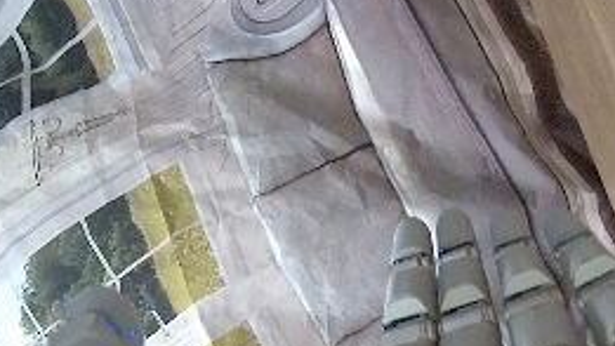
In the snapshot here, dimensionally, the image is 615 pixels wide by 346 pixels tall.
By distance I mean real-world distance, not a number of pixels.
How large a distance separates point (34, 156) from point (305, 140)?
339 mm

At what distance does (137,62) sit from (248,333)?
0.375 meters

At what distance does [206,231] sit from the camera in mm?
625

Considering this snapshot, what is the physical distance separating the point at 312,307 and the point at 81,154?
1.075 ft

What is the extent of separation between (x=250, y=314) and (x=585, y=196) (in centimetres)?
39.9

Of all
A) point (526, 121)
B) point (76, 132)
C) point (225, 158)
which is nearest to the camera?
point (526, 121)

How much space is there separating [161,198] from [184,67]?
17.6 cm

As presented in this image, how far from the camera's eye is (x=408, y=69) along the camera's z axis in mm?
623

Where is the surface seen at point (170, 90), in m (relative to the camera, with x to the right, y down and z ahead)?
(-0.160, -0.088, 0.738)

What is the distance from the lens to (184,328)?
2.006 feet

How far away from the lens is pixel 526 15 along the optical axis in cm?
60.6

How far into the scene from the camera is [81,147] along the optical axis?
72.1 cm

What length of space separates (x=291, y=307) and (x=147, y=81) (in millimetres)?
342

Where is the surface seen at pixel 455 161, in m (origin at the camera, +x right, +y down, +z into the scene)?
(0.172, -0.013, 0.596)

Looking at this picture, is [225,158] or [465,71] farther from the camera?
[225,158]

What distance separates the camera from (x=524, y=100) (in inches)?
22.97

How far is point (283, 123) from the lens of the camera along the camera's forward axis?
2.178 ft

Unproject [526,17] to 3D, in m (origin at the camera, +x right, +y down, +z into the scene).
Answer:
(0.255, -0.165, 0.605)

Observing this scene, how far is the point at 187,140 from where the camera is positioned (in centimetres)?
68.0

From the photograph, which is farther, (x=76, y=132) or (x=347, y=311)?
(x=76, y=132)

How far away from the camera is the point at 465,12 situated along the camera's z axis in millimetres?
605

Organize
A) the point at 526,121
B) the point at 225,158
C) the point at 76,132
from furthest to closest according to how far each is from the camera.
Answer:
1. the point at 76,132
2. the point at 225,158
3. the point at 526,121

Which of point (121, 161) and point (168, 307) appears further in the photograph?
point (121, 161)
